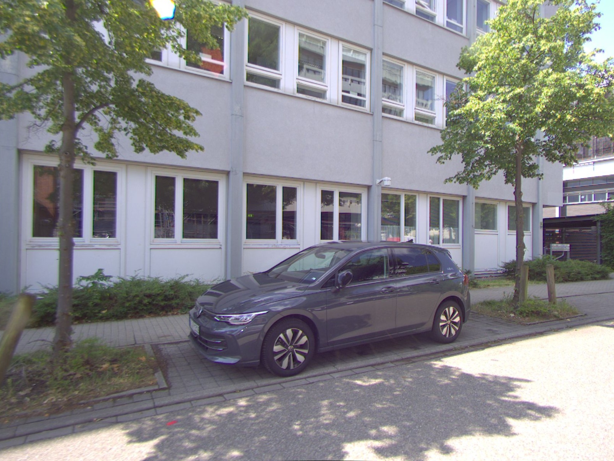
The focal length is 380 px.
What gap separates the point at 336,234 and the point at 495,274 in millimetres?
7439

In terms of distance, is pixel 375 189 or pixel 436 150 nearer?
pixel 436 150

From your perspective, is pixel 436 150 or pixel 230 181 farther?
pixel 230 181

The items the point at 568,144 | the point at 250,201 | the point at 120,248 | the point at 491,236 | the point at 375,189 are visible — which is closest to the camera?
the point at 568,144

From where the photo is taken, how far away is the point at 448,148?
305 inches

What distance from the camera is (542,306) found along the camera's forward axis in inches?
281

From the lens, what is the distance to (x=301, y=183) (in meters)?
11.2

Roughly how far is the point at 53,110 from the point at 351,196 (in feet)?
30.2

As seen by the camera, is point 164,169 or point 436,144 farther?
point 164,169

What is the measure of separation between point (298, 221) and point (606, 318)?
7.54 m

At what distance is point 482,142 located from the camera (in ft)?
24.1

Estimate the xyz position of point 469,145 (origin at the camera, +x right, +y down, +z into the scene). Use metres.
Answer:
(3.29, -1.65, 7.50)

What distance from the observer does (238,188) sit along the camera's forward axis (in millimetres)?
9955

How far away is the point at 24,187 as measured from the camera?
26.6ft

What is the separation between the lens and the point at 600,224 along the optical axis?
58.0ft

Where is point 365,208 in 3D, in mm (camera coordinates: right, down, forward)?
(1914, -707, 12257)

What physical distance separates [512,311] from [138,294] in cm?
722

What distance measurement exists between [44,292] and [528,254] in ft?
57.6

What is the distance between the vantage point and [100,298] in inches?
284

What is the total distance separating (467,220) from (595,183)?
31.6m

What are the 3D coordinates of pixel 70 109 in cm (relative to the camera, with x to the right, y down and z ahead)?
(-281, -138, 467)

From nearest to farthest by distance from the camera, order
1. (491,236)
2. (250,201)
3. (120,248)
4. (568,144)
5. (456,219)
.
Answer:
(568,144) → (120,248) → (456,219) → (491,236) → (250,201)

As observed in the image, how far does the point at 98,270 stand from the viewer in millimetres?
7075
